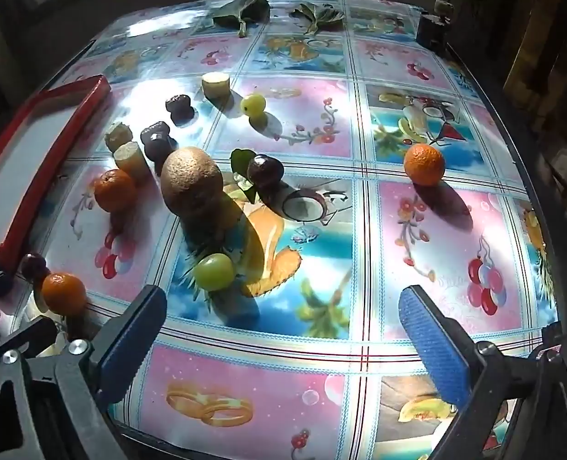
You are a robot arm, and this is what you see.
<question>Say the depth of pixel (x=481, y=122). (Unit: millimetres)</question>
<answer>around 259 mm</answer>
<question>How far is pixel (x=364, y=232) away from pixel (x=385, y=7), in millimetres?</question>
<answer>around 534 mm</answer>
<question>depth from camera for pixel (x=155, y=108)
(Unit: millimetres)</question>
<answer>around 286 mm</answer>
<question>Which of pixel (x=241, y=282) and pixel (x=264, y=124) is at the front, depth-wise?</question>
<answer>pixel (x=241, y=282)</answer>
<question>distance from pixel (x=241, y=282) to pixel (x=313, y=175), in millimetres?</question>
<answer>around 105 mm</answer>
